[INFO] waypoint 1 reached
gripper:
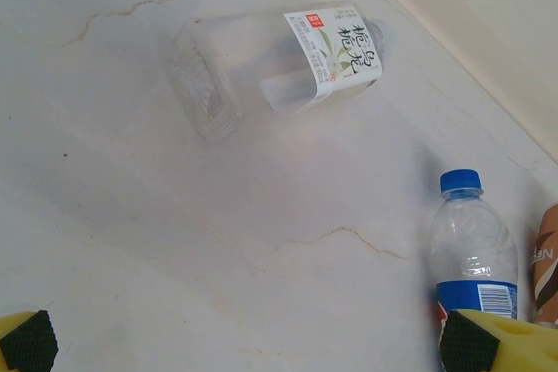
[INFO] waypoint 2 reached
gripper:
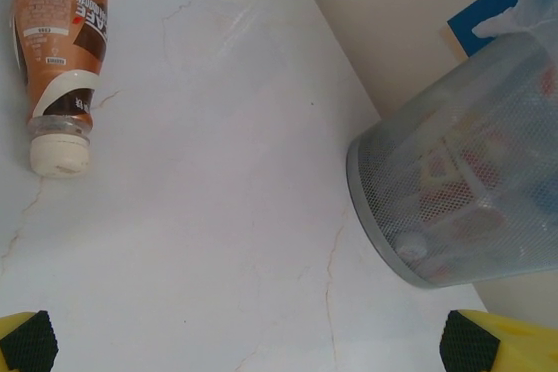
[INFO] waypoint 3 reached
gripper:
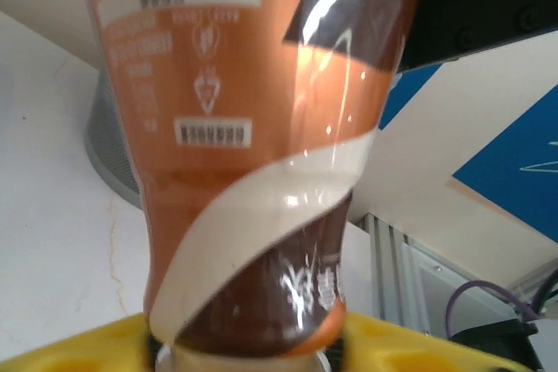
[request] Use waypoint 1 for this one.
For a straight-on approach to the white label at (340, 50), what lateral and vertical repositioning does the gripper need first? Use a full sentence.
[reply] The planar move that aligns the end effector with the white label at (340, 50) is 2.7 inches to the right and 1.5 inches up.
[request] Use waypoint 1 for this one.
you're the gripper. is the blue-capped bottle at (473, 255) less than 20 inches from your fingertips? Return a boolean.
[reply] True
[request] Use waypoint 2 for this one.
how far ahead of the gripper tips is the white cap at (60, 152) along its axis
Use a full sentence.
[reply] Moving straight along its axis, the tool tip reaches the level of the white cap at (60, 152) after 5.5 inches.
